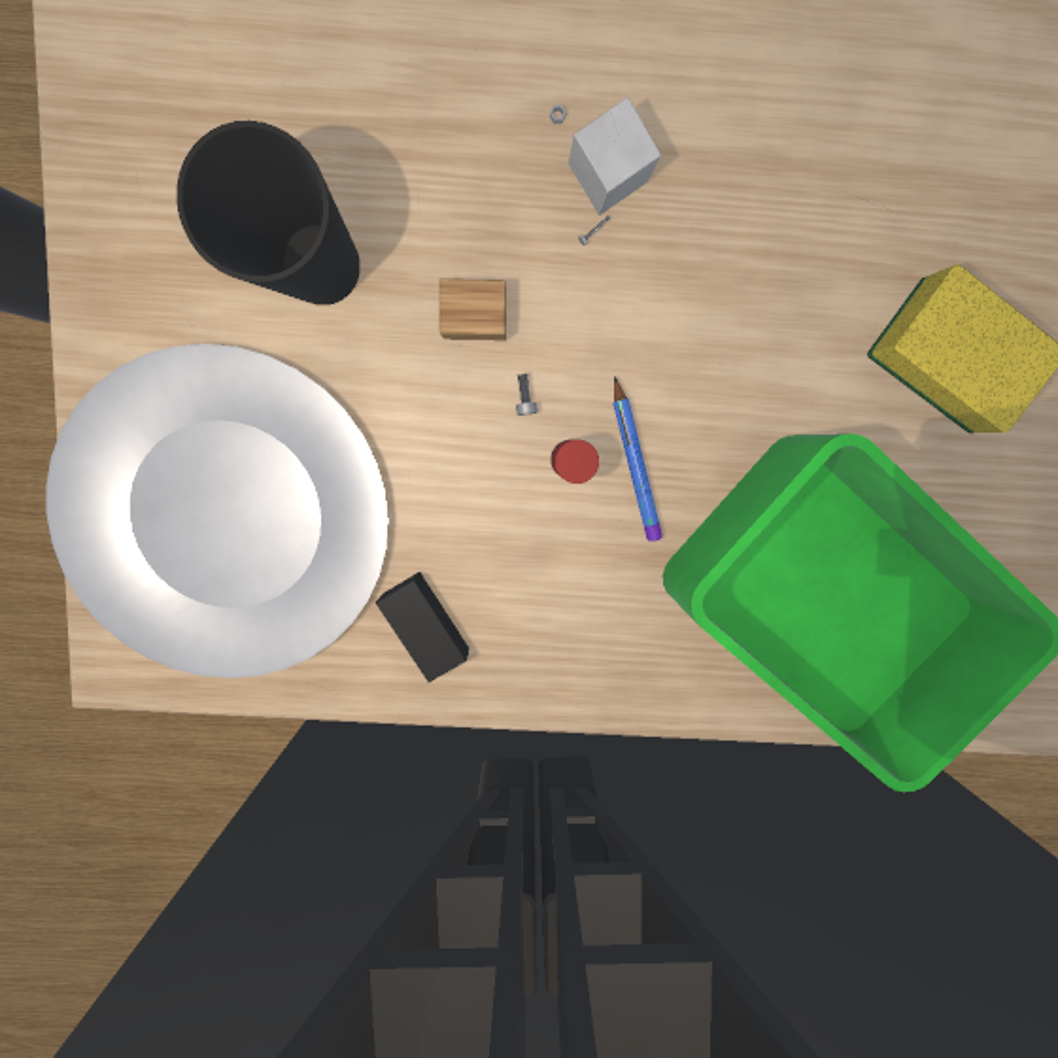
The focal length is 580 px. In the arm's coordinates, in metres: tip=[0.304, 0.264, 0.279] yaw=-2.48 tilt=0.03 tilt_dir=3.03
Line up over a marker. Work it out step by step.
Marker: at (635, 463)
Spot straight below the gripper: (520, 528)
Gap right in the image ≈ 0.085 m
Gap up in the image ≈ 0.048 m
Image right, in the arm's axes = (cos(yaw), sin(yaw)) = (cos(-2.48), sin(-2.48)) = (-0.789, -0.614)
Image up, in the arm's axes = (-sin(yaw), cos(yaw)) = (0.614, -0.789)
Move = gap right × image right + gap up × image up = 0.085 × (-0.789, -0.614) + 0.048 × (0.614, -0.789) = (-0.038, -0.090) m
Goal = tip + move = (0.304, 0.264) + (-0.038, -0.090) = (0.266, 0.174) m
Length of the move = √((-0.038)² + (-0.090)²) = 0.098 m
Already lined up (within 0.02 m)? 0.098 ≥ 0.02, so no
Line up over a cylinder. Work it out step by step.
Cylinder: at (575, 461)
Spot straight below the gripper: (520, 528)
Gap right in the image ≈ 0.037 m
Gap up in the image ≈ 0.051 m
Image right, in the arm's axes = (cos(yaw), sin(yaw)) = (cos(-2.48), sin(-2.48)) = (-0.789, -0.614)
Image up, in the arm's axes = (-sin(yaw), cos(yaw)) = (0.614, -0.789)
Move = gap right × image right + gap up × image up = 0.037 × (-0.789, -0.614) + 0.051 × (0.614, -0.789) = (0.002, -0.063) m
Goal = tip + move = (0.304, 0.264) + (0.002, -0.063) = (0.306, 0.201) m
Length of the move = √(0.002² + (-0.063)²) = 0.063 m
Already lined up (within 0.02 m)? 0.063 ≥ 0.02, so no
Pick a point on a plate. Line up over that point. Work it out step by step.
Plate: at (216, 511)
Spot straight below the gripper: (520, 528)
Gap right in the image ≈ -0.225 m
Gap up in the image ≈ 0.018 m
Image right, in the arm's axes = (cos(yaw), sin(yaw)) = (cos(-2.48), sin(-2.48)) = (-0.789, -0.614)
Image up, in the arm's axes = (-sin(yaw), cos(yaw)) = (0.614, -0.789)
Move = gap right × image right + gap up × image up = -0.225 × (-0.789, -0.614) + 0.018 × (0.614, -0.789) = (0.189, 0.124) m
Goal = tip + move = (0.304, 0.264) + (0.189, 0.124) = (0.493, 0.388) m
Length of the move = √(0.189² + 0.124²) = 0.226 m
Already lined up (within 0.02 m)? 0.226 ≥ 0.02, so no
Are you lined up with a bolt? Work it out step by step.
Bolt: at (524, 397)
Spot straight below the gripper: (520, 528)
Gap right in the image ≈ 0.005 m
Gap up in the image ≈ 0.096 m
Image right, in the arm's axes = (cos(yaw), sin(yaw)) = (cos(-2.48), sin(-2.48)) = (-0.789, -0.614)
Image up, in the arm's axes = (-sin(yaw), cos(yaw)) = (0.614, -0.789)
Move = gap right × image right + gap up × image up = 0.005 × (-0.789, -0.614) + 0.096 × (0.614, -0.789) = (0.055, -0.079) m
Goal = tip + move = (0.304, 0.264) + (0.055, -0.079) = (0.359, 0.185) m
Length of the move = √(0.055² + (-0.079)²) = 0.096 m
Lined up (within 0.02 m)? 0.096 ≥ 0.02, so no
